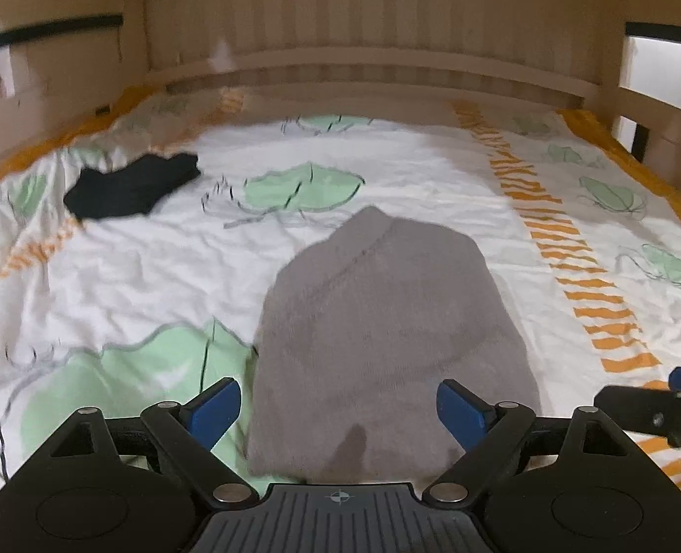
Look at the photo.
Query: What distance is the pale wooden headboard @ column 368, row 46 from the camera at in millimeters?
Result: 1153
Query: Camera-to-grey garment @ column 383, row 332 range in millimeters?
Result: 266
Query: please estimate depth for the bed cover @ column 442, row 179
I need it in millimeters.
Result: 653
Query: Give me the range from the camera to the small black garment @ column 134, row 186. I need it in millimeters.
Result: 576
Query: I want to know how far the spot at pixel column 49, row 263 is from the camera. I need it in millimeters.
Result: 449
Query: Estimate the distance from the camera to the spot at pixel column 402, row 392. I need it in millimeters.
Result: 227
